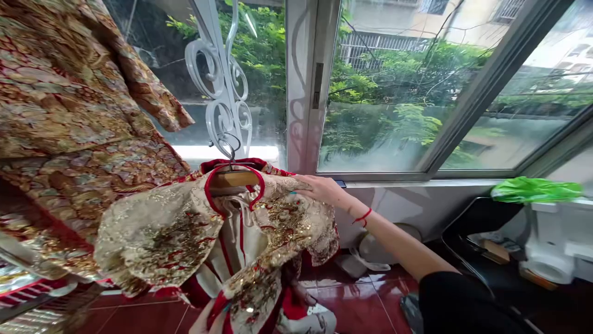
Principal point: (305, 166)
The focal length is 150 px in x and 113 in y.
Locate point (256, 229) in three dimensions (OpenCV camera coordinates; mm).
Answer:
(-111, 192, 338)

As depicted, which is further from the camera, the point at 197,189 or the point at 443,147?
the point at 443,147

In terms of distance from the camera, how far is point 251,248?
38.0 cm

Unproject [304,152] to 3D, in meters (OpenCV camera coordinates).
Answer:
(0.001, -0.081, 0.712)

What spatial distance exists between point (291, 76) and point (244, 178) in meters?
0.50

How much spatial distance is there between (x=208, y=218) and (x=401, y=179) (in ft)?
3.33

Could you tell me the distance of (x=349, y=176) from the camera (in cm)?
85.3

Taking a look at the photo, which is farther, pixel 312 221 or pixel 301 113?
pixel 301 113

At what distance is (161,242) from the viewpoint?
27.5 cm

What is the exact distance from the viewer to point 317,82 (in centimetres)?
53.0

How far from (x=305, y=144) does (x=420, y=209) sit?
3.630 ft

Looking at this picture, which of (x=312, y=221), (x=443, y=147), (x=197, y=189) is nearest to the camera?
(x=197, y=189)

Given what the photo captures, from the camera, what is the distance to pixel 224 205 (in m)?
0.30

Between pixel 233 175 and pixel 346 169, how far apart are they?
2.111 ft

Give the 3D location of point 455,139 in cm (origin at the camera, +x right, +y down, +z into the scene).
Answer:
(79.5, -17.8, 78.0)

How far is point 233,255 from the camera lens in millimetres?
431

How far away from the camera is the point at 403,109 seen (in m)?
1.90

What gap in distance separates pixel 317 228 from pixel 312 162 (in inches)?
18.27

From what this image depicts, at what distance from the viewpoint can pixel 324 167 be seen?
2.640 ft

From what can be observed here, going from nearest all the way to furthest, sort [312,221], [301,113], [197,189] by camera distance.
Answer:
1. [197,189]
2. [312,221]
3. [301,113]

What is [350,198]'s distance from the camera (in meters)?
0.32

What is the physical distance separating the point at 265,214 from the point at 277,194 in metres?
0.07
